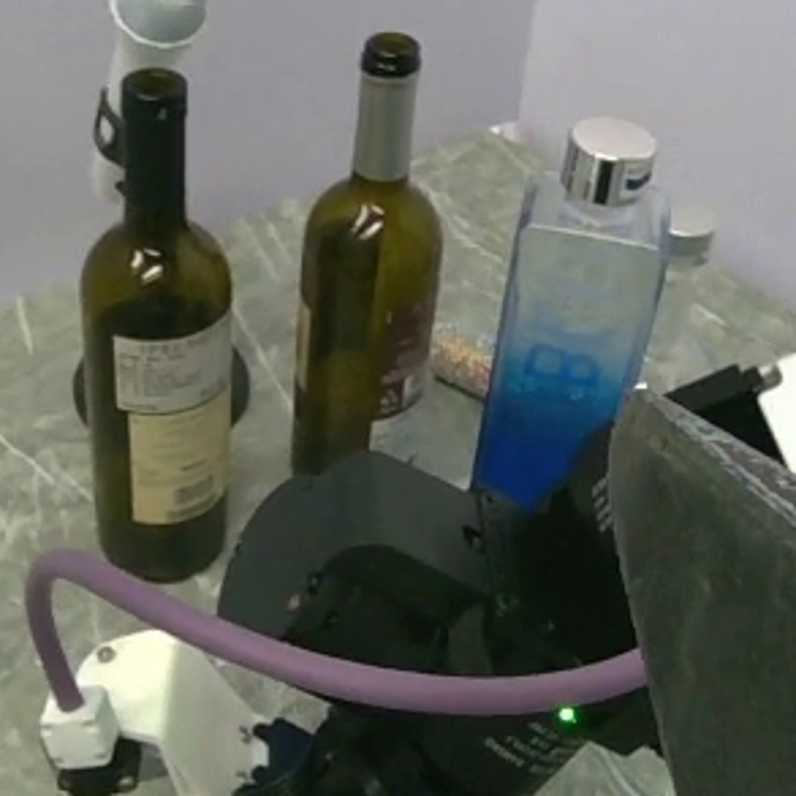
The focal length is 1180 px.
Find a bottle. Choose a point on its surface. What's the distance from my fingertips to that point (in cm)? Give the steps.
Where the fingertips would meet: at (266, 404), depth ≈ 14.9 cm
Bottle: at (153, 283), depth ≈ 54.9 cm
Ahead = object depth - fingertip depth = 54.9 - 14.9 = 40.0 cm
Right of the fingertips ≈ -6.9 cm
Down from the fingertips ≈ -0.9 cm
Total distance = √(ahead² + right² + down²) = √(40.0² + (-6.9)² + (-0.9)²) = 40.6 cm
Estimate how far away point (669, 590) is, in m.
0.13
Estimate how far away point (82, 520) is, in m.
0.69
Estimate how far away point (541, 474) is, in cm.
52.6
